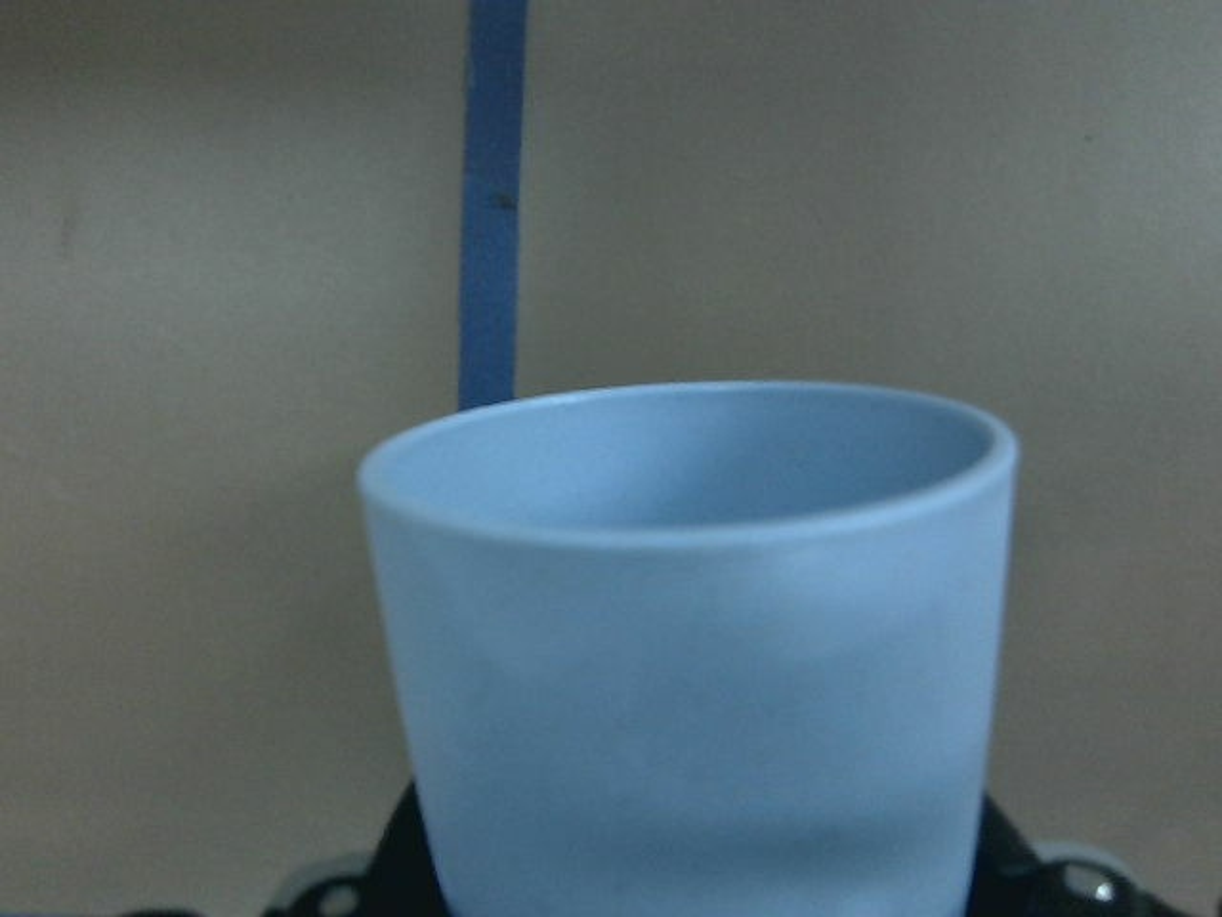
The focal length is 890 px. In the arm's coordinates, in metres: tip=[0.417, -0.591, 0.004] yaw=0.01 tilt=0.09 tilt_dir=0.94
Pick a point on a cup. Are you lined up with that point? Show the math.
Cup: pixel (694, 612)
Where the gripper would land: (675, 764)
Offset right in the image ≈ -0.005 m (as if seen from straight overhead; perspective puts the point's pixel right of the landing spot)
Offset up in the image ≈ 0.043 m
Image right, in the arm's axes = (cos(yaw), sin(yaw)) = (cos(0.01), sin(0.01)) = (1.000, 0.010)
Image up, in the arm's axes = (-sin(yaw), cos(yaw)) = (-0.010, 1.000)
Move = offset right · image right + offset up · image up = -0.005 · (1.000, 0.010) + 0.043 · (-0.010, 1.000) = (-0.005, 0.043) m
Goal = tip + move = (0.417, -0.591) + (-0.005, 0.043) = (0.412, -0.548) m
Distance to move = √((-0.005)² + 0.043²) = 0.043 m
Lined up (within 0.02 m)? 0.043 ≥ 0.02, so no
